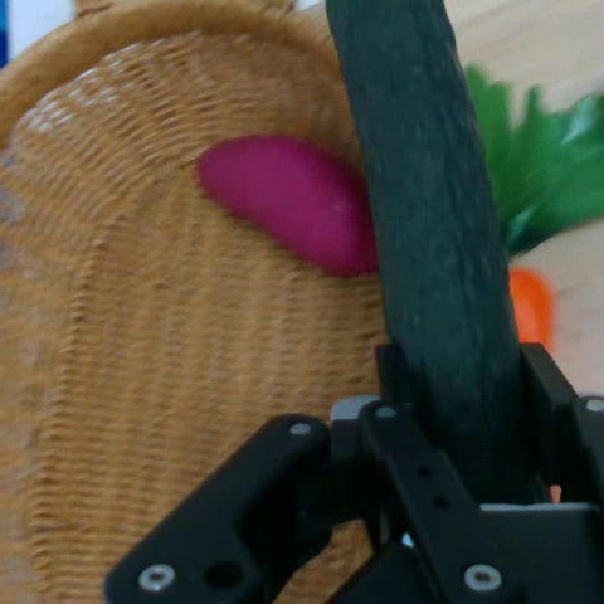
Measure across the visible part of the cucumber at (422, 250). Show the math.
Physical size ≈ 2.9 cm
Edges: (378, 259), (500, 236)
Apparent size = √((500 - 378)² + (259 - 236)²) = 124 px
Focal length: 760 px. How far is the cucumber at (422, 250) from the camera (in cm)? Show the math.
Depth = focal length · physical size / apparent size = 760 · 2.9 / 124 = 17.8 cm
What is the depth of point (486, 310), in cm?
17.3
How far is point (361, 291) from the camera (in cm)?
34.7
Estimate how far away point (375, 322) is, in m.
0.341
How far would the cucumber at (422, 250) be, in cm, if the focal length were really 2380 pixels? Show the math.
Depth = focal length · physical size / apparent size = 2380 · 2.9 / 124 = 55.7 cm
